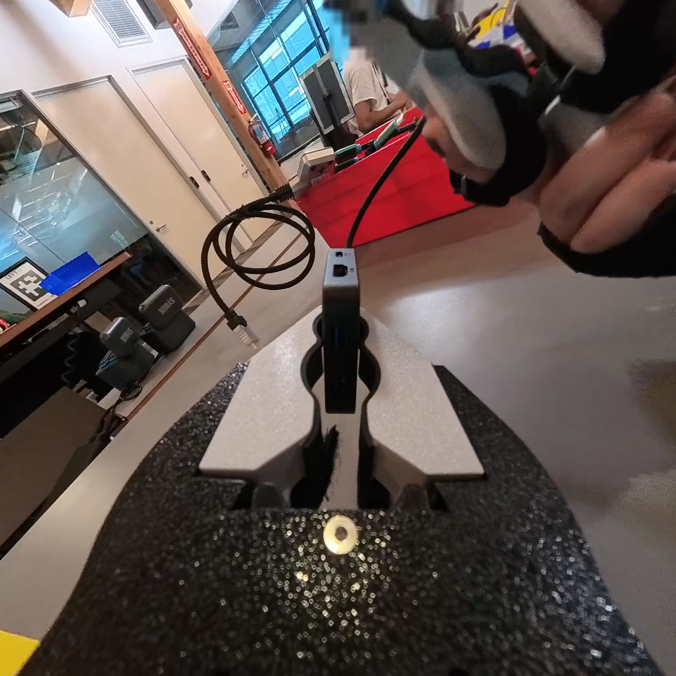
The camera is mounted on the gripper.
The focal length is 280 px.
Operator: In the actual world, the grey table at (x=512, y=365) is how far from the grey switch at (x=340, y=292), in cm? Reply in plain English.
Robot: The segment joining the grey table at (x=512, y=365) and the grey switch at (x=340, y=292) has a length of 12.9 cm.
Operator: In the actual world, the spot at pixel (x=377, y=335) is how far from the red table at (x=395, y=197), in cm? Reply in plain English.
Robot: The segment joining the spot at pixel (x=377, y=335) and the red table at (x=395, y=197) has a length of 30.0 cm.
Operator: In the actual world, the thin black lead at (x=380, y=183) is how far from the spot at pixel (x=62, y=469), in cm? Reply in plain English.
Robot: The segment joining the thin black lead at (x=380, y=183) and the spot at pixel (x=62, y=469) has a length of 53.6 cm.
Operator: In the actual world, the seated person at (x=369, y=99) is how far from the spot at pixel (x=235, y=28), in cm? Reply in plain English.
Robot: The segment joining the seated person at (x=369, y=99) and the spot at pixel (x=235, y=28) has a length of 428.2 cm.
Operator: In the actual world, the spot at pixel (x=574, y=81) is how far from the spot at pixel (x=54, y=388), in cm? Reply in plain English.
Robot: The segment joining the spot at pixel (x=574, y=81) and the spot at pixel (x=54, y=388) has a length of 182.1 cm.
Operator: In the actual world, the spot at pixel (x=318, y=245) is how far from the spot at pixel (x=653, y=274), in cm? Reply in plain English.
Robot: The segment joining the spot at pixel (x=318, y=245) and the spot at pixel (x=653, y=274) has a length of 46.9 cm.
